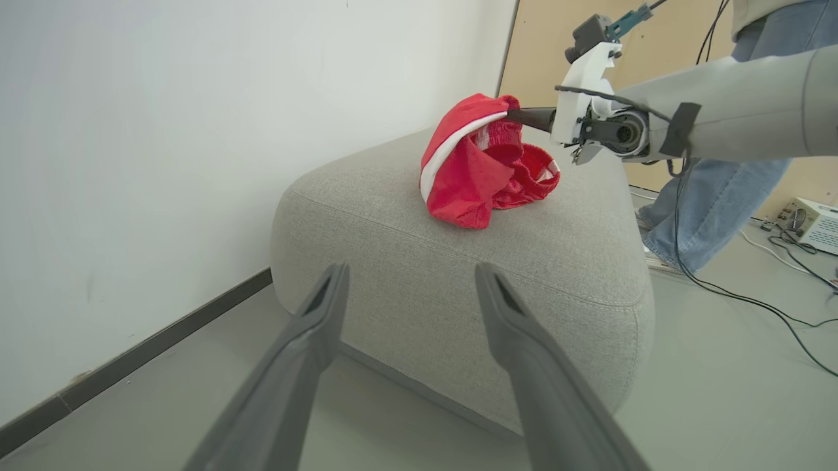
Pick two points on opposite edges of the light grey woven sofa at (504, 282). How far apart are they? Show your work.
Actual size ~ 55.2 cm
Opposite edges: (272, 278), (651, 285)
Apparent size = sqrt((651 - 272)**2 + (285 - 278)**2) = 379 px
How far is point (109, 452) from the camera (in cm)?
43.5
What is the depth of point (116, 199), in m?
0.46
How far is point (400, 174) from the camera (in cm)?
50.9
